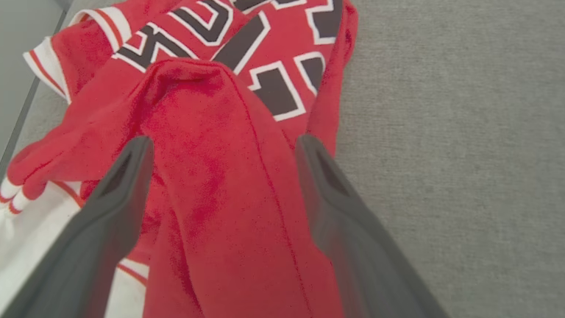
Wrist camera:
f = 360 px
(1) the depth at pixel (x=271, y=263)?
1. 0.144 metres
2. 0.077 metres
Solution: 1.
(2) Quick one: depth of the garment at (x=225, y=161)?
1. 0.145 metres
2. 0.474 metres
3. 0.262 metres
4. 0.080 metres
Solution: 1.
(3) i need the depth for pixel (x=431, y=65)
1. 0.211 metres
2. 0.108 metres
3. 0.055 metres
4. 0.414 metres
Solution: 1.
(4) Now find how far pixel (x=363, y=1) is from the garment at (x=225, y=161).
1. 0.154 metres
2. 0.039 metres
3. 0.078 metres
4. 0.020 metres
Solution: 1.
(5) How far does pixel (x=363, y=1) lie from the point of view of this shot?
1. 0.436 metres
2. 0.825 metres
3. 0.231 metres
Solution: 3.
